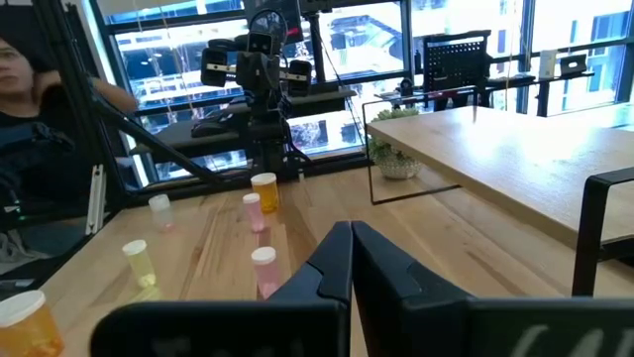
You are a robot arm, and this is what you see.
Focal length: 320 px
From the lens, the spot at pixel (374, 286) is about 0.073 meters away.
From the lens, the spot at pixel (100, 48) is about 2.727 meters away.
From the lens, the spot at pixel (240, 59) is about 0.550 meters away.
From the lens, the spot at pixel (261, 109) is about 0.692 meters away.
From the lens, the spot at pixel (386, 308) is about 0.065 meters away.
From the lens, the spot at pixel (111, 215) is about 0.688 meters away.
